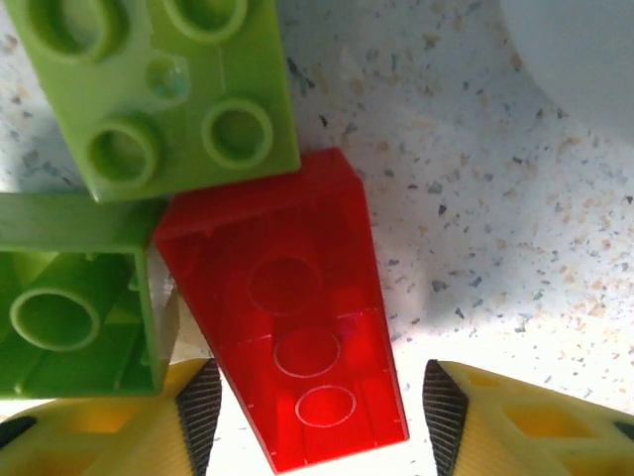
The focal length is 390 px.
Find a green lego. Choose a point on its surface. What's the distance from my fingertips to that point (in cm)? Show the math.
Where the fingertips would meet: at (322, 379), depth ≈ 9.3 cm
Green lego: at (168, 94), depth ≈ 5.1 cm
Ahead = object depth - fingertip depth = 5.1 - 9.3 = -4.2 cm
Right of the fingertips ≈ -2.1 cm
Down from the fingertips ≈ -5.3 cm
Distance = √(ahead² + right² + down²) = √((-4.2)² + (-2.1)² + (-5.3)²) = 7.1 cm
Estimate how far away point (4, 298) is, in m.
0.06
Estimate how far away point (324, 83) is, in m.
0.07
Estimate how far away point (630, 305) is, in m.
0.11
